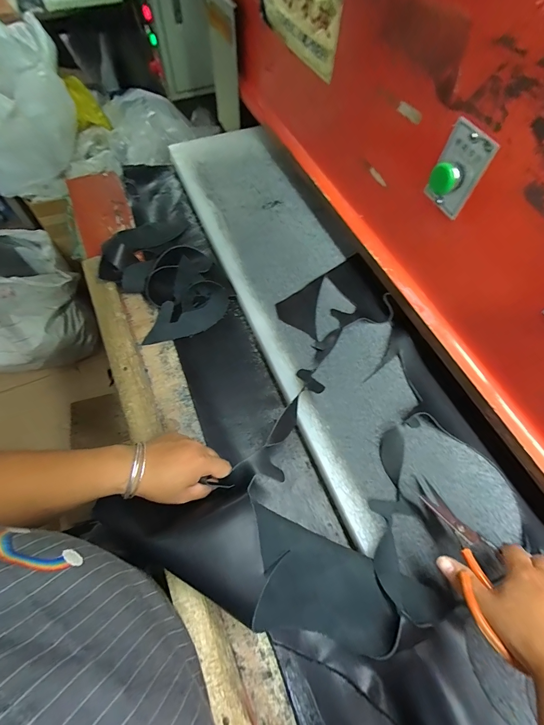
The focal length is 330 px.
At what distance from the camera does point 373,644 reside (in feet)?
1.168

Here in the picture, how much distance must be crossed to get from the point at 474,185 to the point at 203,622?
22.98 inches

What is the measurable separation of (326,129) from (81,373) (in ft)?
4.523

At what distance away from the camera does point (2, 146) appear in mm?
939

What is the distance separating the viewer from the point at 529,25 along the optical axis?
279 millimetres

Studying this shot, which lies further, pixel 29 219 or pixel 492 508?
pixel 29 219

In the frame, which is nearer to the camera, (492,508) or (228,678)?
(228,678)

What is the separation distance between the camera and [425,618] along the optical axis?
364mm

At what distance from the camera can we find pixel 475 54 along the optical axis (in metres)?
0.325

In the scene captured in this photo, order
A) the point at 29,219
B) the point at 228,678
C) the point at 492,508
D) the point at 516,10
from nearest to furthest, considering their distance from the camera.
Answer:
1. the point at 516,10
2. the point at 228,678
3. the point at 492,508
4. the point at 29,219

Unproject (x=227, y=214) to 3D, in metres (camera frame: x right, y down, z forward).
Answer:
(-0.093, -0.307, 0.681)

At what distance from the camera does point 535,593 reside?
0.996ft

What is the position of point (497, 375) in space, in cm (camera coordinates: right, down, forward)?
(30.5, 1.7, 44.4)

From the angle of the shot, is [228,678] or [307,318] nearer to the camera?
[228,678]

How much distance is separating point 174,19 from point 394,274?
57.90 inches

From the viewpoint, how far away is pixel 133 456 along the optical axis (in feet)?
1.189

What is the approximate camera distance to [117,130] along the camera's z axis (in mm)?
886

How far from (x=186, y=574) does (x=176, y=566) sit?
0.045 feet

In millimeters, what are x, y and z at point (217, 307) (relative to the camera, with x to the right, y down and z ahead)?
(-101, -101, 607)

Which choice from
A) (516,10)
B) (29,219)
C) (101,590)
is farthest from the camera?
(29,219)

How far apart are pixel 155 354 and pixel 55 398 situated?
112.0 cm

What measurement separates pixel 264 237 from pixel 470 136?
379mm

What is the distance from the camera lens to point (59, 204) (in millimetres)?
1159
